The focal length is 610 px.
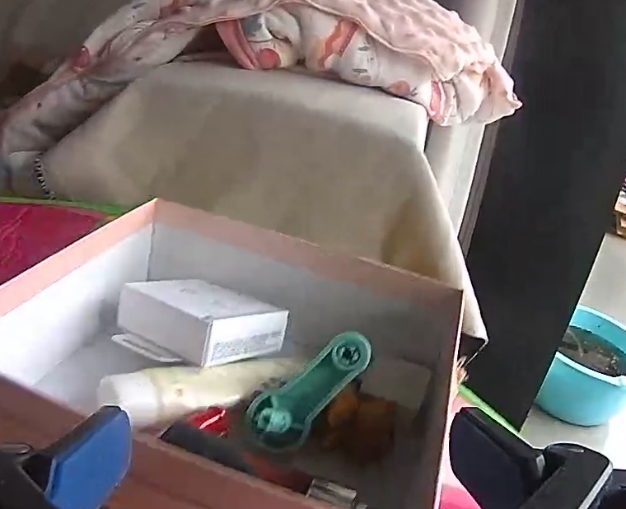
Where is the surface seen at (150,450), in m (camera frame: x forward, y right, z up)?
(0.179, -0.050, -0.061)

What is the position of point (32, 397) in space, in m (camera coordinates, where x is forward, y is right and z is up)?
(0.187, -0.094, -0.048)

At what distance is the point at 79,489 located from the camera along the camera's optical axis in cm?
10.0

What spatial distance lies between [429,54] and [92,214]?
0.322 m

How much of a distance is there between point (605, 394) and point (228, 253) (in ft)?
3.822

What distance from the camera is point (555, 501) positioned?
0.075 m

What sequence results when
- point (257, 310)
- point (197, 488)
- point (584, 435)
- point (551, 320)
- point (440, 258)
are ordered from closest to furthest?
point (197, 488), point (257, 310), point (440, 258), point (551, 320), point (584, 435)

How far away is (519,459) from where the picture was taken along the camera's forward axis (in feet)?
0.318

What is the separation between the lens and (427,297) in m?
0.343

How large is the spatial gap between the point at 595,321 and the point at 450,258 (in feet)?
3.948

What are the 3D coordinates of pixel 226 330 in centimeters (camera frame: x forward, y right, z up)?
(30.7, -4.4, -3.8)

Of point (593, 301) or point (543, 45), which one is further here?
point (593, 301)

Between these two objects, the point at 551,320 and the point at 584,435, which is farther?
the point at 584,435

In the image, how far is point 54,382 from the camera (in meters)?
0.292

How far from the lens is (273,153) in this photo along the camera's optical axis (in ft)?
1.588

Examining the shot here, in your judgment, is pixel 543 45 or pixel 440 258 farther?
pixel 543 45

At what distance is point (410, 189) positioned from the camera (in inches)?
18.45

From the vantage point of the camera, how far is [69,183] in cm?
49.6

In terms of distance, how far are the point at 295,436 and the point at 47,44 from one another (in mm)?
1120

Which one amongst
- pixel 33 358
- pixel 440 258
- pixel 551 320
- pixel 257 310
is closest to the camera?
pixel 33 358

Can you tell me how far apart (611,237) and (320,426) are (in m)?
2.946

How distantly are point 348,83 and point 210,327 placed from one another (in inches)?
12.53

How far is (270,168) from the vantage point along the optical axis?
0.488 metres
